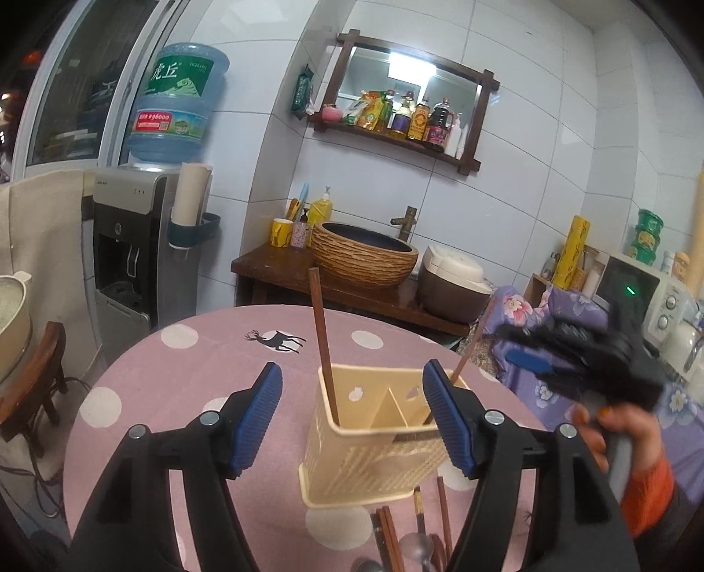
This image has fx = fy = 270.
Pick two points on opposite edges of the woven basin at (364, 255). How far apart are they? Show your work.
Real size ≈ 34.4 cm
Edges: (310, 242), (410, 272)
Size in pixels = √((410 − 310)² + (272 − 242)²) = 104 px
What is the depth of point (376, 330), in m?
0.629
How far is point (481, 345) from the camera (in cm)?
81.9
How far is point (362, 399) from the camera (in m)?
0.236
